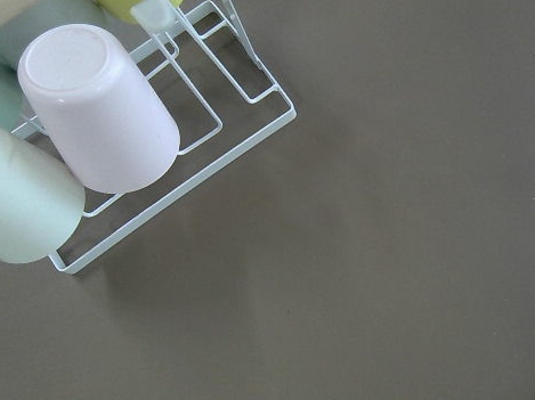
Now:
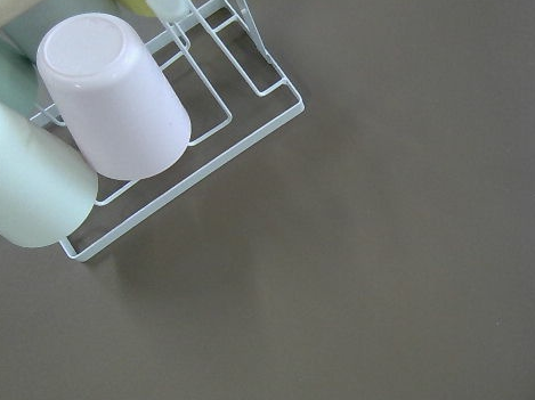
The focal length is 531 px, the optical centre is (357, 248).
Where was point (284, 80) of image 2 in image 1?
[275, 86]
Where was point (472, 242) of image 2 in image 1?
[468, 250]
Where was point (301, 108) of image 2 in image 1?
[293, 115]
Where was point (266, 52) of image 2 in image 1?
[256, 58]
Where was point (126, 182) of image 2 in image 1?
[114, 194]
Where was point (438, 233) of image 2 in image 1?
[433, 241]
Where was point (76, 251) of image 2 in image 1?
[66, 263]
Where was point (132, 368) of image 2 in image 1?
[124, 382]
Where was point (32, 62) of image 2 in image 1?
[15, 73]
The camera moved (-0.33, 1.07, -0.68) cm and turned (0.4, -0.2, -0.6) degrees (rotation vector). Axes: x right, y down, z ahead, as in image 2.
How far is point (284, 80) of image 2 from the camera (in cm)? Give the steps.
In image 1: (275, 86)
Lens distortion: small
Without the rotation = (275, 86) rotated by (-0.4, 0.2, 0.6) degrees = (279, 89)
Shift in y = 89 - 80 = 9 px, too small to triangulate
Estimated depth: about 45.2 cm
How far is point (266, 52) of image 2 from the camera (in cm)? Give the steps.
In image 1: (256, 58)
Lens distortion: small
Without the rotation = (256, 58) rotated by (-0.4, 0.2, 0.6) degrees = (260, 61)
Shift in y = 61 - 52 = 9 px, too small to triangulate
Estimated depth: about 45.7 cm
